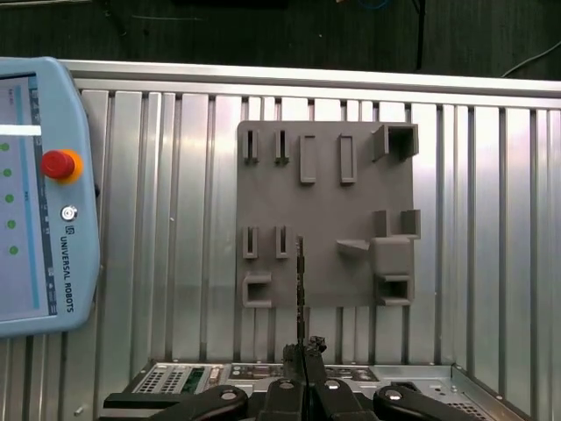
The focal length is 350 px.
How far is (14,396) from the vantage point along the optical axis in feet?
1.273

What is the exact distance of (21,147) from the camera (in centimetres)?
36.9

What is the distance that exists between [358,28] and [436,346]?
1182 mm

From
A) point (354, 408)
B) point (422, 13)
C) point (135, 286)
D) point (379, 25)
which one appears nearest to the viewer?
point (354, 408)

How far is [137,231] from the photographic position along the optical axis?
404mm

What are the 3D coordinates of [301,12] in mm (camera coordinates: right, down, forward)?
(79, -729, 1242)

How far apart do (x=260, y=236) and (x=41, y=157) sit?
0.251 m

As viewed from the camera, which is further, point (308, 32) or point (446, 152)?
point (308, 32)

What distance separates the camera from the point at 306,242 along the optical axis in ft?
1.324

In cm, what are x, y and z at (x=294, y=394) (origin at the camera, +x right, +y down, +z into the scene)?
(0.5, 5.6, 10.8)

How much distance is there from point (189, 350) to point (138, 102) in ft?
0.974

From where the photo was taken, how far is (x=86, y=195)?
1.199 ft

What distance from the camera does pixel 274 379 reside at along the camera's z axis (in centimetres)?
35.2

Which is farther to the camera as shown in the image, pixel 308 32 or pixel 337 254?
pixel 308 32

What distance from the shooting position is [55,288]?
1.195ft

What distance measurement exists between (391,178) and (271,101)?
17.0cm

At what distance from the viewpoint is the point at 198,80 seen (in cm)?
41.7
